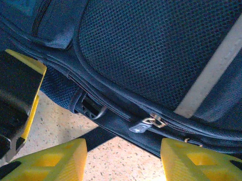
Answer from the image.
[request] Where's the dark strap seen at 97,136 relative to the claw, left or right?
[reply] left
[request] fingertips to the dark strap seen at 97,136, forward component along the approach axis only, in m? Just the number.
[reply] 0.093
